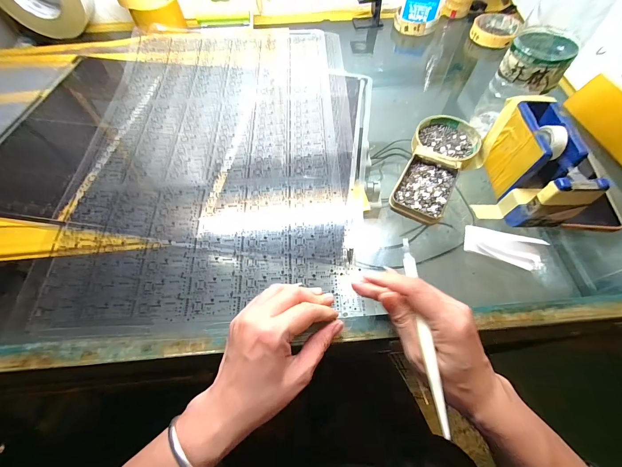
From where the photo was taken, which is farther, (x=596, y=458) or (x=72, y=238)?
(x=596, y=458)

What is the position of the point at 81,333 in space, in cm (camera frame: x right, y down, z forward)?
(-22.5, 9.8, 27.0)

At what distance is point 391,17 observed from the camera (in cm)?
56.3

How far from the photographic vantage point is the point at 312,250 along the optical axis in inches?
11.82

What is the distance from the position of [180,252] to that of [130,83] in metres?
0.341

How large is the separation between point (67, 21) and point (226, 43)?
0.313m

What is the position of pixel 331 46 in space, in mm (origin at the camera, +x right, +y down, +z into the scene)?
(37, -335, 494)

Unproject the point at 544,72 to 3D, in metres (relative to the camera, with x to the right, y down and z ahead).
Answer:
(0.254, -0.175, 0.300)

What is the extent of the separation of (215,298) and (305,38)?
0.482 metres

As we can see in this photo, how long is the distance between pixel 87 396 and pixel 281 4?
768mm

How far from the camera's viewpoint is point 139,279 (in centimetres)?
29.1

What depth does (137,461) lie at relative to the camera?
22.1 cm

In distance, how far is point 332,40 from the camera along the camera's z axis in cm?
50.5

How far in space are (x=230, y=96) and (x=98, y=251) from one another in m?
0.287

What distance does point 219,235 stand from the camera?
308mm

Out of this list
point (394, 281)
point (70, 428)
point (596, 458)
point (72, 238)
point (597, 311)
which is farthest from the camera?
point (596, 458)

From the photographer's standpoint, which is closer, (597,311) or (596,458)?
(597,311)

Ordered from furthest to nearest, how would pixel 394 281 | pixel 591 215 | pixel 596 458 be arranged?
pixel 596 458
pixel 591 215
pixel 394 281

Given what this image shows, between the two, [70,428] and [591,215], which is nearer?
[70,428]

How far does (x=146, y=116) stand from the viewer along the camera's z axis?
410 millimetres

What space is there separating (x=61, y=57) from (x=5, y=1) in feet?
0.485

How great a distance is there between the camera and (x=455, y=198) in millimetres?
535

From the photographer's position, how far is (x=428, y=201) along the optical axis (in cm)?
32.6
